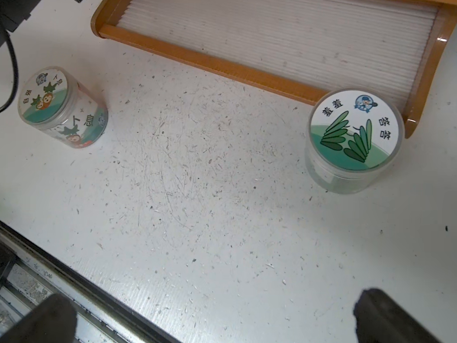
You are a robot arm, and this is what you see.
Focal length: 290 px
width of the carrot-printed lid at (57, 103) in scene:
7.8 cm
